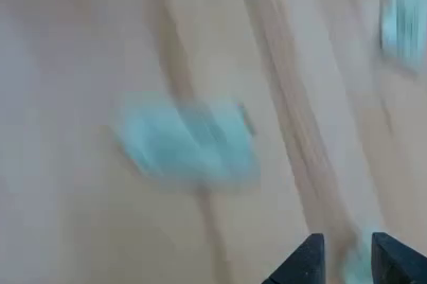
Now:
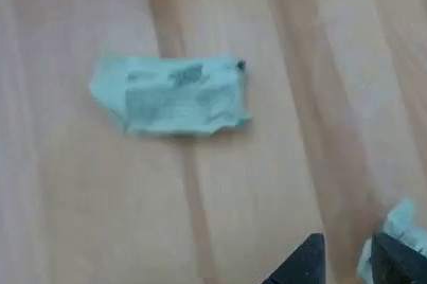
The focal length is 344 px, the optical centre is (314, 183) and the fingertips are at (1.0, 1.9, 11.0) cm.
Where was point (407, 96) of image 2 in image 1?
[365, 147]
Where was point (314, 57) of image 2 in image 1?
[297, 107]
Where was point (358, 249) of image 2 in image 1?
[340, 268]
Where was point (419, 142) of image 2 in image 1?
[374, 182]
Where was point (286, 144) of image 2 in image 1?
[281, 181]
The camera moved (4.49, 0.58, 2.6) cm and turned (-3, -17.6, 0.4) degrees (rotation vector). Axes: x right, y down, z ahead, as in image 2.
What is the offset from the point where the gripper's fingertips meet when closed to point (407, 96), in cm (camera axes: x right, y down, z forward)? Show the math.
Match in image 1: (365, 147)
Lens distortion: small
Without the rotation = (365, 147) rotated by (3, 17.6, -0.4) degrees = (483, 123)
Parallax in x = 483 - 407 = 76 px
Pixels from centre = 483 - 314 = 169 px
Depth = (focal length * move right - pixels from centre * move ahead) / parallax = (344 * 4.49 - 169 * 2.6) / 76 = (1544.56 - 439.4) / 76 = 1105.16 / 76 = 14.5 cm
Right of the camera = (x - centre x) * depth / focal length = (407 - 314) * 14.5 / 344 = 3.9 cm
Down from the camera = (y - centre y) * depth / focal length = (96 - 183) * 14.5 / 344 = -3.7 cm
From the fingertips = (right, down, depth) - fingertips = (3.9, -3.7, 14.5) - (1.0, 1.9, 11.0) = (2.9, -5.6, 3.5) cm
Would the fingertips close on that exact spot? no
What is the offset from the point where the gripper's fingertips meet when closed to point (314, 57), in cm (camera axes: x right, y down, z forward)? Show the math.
Match in image 1: (297, 107)
Lens distortion: small
Without the rotation = (297, 107) rotated by (3, 17.6, -0.4) degrees = (405, 85)
Parallax in x = 405 - 314 = 91 px
Pixels from centre = 405 - 314 = 91 px
Depth = (focal length * move right - pixels from centre * move ahead) / parallax = (344 * 4.49 - 91 * 2.6) / 91 = (1544.56 - 236.6) / 91 = 1307.96 / 91 = 14.4 cm
Right of the camera = (x - centre x) * depth / focal length = (314 - 314) * 14.4 / 344 = 0.0 cm
Down from the camera = (y - centre y) * depth / focal length = (57 - 183) * 14.4 / 344 = -5.3 cm
From the fingertips = (right, down, depth) - fingertips = (0.0, -5.3, 14.4) - (1.0, 1.9, 11.0) = (-1.0, -7.2, 3.4) cm
Would the fingertips close on that exact spot? no
